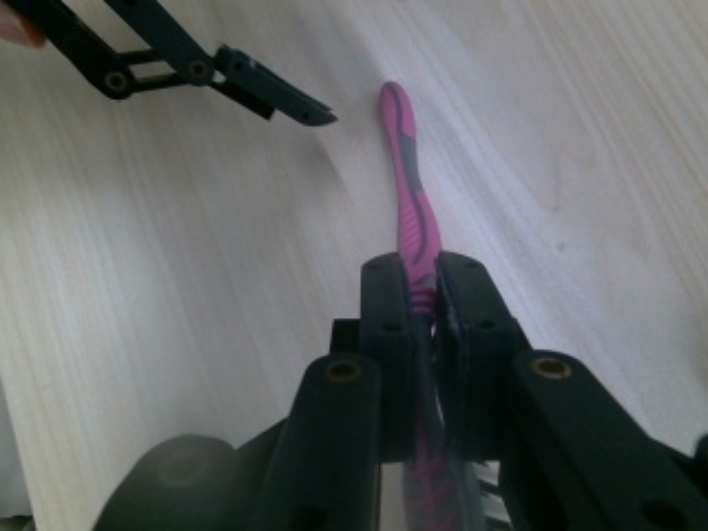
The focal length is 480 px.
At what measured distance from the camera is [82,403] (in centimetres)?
20.2

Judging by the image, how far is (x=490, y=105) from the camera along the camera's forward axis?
0.647 feet

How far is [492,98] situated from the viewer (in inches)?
7.78

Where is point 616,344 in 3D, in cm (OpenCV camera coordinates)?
(9.7, 2.9, 17.2)

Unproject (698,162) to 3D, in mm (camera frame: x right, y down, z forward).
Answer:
(133, -40, 179)

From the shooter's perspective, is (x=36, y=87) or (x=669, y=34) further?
(x=36, y=87)

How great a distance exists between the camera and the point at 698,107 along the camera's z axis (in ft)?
0.60

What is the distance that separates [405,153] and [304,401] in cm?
14.4

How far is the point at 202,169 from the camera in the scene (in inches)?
8.37

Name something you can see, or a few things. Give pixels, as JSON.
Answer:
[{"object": "pink handle", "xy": [408, 189]}]

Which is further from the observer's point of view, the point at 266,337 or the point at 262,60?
the point at 262,60

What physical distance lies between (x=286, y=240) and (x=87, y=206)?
0.305 ft

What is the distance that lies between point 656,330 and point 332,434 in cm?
16.0

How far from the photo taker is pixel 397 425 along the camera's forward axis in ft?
0.26

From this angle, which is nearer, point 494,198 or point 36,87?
point 494,198

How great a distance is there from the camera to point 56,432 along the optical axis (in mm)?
201

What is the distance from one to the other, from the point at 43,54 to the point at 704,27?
29.7cm

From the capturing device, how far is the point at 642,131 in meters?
0.18
